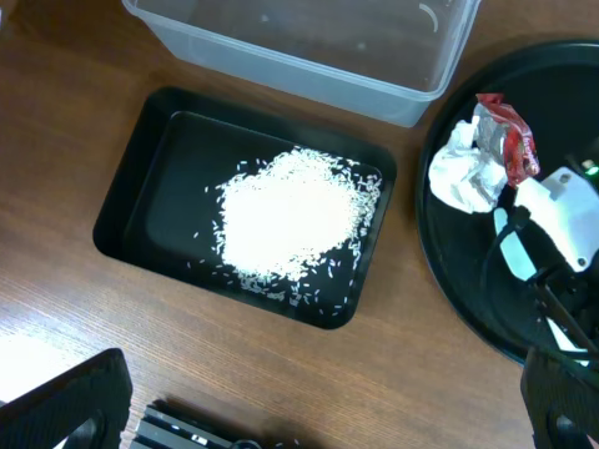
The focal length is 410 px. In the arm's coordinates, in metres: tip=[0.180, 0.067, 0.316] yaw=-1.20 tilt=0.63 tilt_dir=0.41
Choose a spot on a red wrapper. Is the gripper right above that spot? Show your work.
Red wrapper: pixel (521, 162)
Going straight down, the gripper lands at: (336, 314)
Gap right in the picture ≈ 0.181 m
Gap up in the picture ≈ 0.148 m
Picture right, in the arm's axes = (cos(yaw), sin(yaw)) = (cos(-1.20), sin(-1.20)) = (0.362, -0.932)
Picture up, in the arm's axes = (-sin(yaw), cos(yaw)) = (0.932, 0.362)
Move = gap right × picture right + gap up × picture up = 0.181 × (0.362, -0.932) + 0.148 × (0.932, 0.362) = (0.203, -0.115) m
Goal = tip + move = (0.180, 0.067) + (0.203, -0.115) = (0.383, -0.048) m
Length of the move = √(0.203² + (-0.115)²) = 0.233 m
Lined up (within 0.02 m)? 0.233 ≥ 0.02, so no
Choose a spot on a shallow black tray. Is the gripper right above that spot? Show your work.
Shallow black tray: pixel (199, 132)
Going straight down, the gripper lands at: (336, 314)
Gap right in the picture ≈ -0.154 m
Gap up in the picture ≈ 0.195 m
Picture right, in the arm's axes = (cos(yaw), sin(yaw)) = (cos(-1.20), sin(-1.20)) = (0.362, -0.932)
Picture up, in the arm's axes = (-sin(yaw), cos(yaw)) = (0.932, 0.362)
Move = gap right × picture right + gap up × picture up = -0.154 × (0.362, -0.932) + 0.195 × (0.932, 0.362) = (0.126, 0.214) m
Goal = tip + move = (0.180, 0.067) + (0.126, 0.214) = (0.306, 0.281) m
Length of the move = √(0.126² + 0.214²) = 0.248 m
Lined up (within 0.02 m)? 0.248 ≥ 0.02, so no
